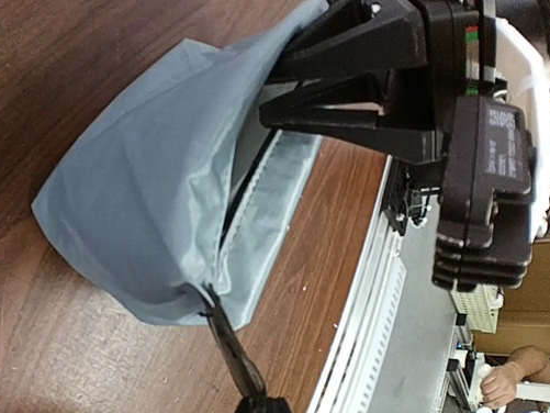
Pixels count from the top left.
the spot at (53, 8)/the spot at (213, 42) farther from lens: The spot at (213, 42)
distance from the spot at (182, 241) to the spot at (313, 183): 24.0cm
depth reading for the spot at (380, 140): 15.5cm
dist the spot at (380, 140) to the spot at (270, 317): 17.0cm
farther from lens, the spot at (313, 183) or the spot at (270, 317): The spot at (313, 183)
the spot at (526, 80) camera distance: 9.2cm
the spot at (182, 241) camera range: 10.1cm
